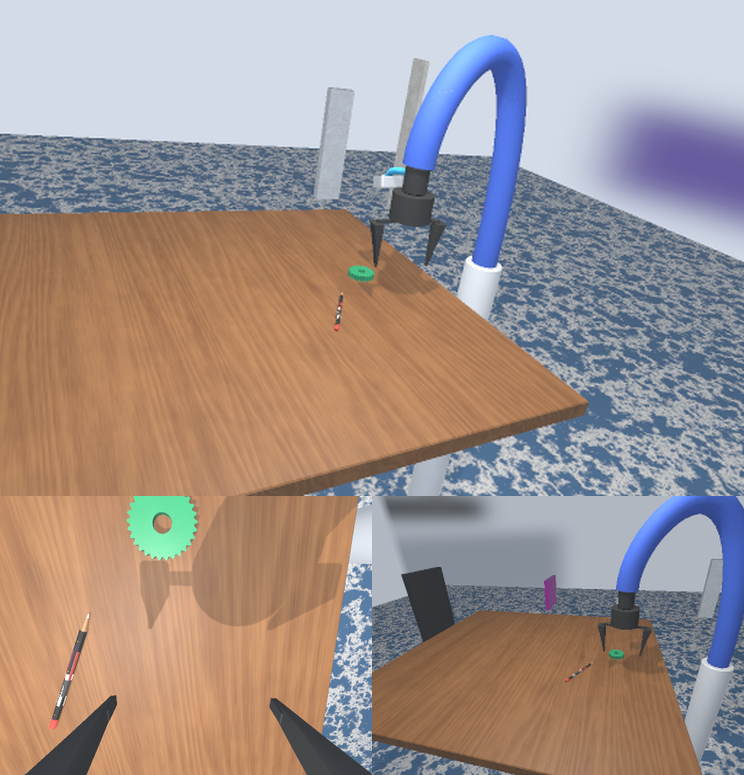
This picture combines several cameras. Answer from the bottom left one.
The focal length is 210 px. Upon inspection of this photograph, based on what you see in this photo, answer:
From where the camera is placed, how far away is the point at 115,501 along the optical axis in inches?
6.99

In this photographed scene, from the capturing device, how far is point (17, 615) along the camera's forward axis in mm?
206

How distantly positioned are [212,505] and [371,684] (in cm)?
148.1

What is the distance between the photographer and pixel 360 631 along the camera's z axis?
1.100 m

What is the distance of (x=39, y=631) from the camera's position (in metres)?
0.212

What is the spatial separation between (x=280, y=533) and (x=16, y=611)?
10.12 inches

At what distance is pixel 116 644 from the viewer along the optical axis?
8.66 inches

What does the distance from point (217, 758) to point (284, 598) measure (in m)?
0.213

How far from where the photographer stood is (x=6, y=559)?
18.9cm

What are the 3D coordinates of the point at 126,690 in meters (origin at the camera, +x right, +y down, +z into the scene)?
(-0.067, 0.061, 0.238)

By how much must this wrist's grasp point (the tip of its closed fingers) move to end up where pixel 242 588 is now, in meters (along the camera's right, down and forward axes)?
(0.048, -0.090, 0.056)

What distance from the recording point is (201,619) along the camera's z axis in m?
0.214

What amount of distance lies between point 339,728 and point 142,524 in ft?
5.297

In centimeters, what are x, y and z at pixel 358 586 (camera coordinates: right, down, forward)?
(80.6, -23.0, 102.2)

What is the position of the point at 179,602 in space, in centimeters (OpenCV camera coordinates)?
(-0.7, -3.2, 20.8)

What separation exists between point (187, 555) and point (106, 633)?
110mm

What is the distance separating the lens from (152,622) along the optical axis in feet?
0.699

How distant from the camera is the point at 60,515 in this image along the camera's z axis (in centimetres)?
17.9

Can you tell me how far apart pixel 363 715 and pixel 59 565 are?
1672 mm
